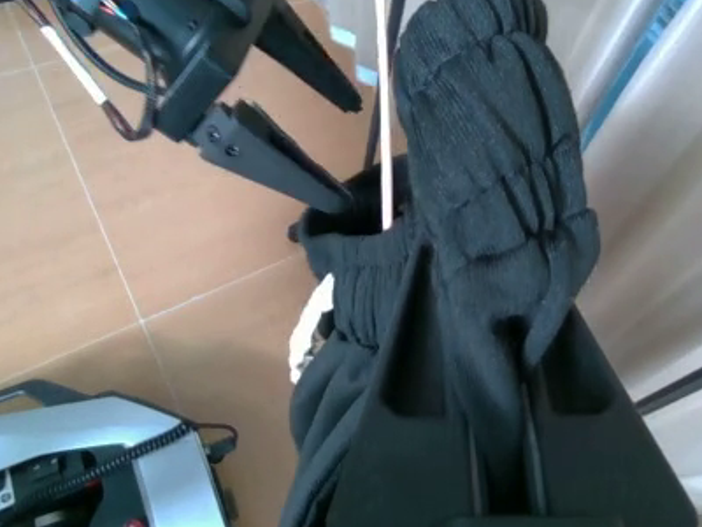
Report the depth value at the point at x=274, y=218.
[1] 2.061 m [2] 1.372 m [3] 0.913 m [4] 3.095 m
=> 2
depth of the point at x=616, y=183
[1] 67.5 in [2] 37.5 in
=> 2
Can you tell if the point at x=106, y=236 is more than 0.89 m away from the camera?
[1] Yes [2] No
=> 1
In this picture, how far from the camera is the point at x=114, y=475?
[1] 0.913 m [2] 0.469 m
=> 1
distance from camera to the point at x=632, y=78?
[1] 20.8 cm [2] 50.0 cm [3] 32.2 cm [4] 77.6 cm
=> 4
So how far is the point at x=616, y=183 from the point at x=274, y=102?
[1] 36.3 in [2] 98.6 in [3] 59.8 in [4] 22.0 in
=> 1
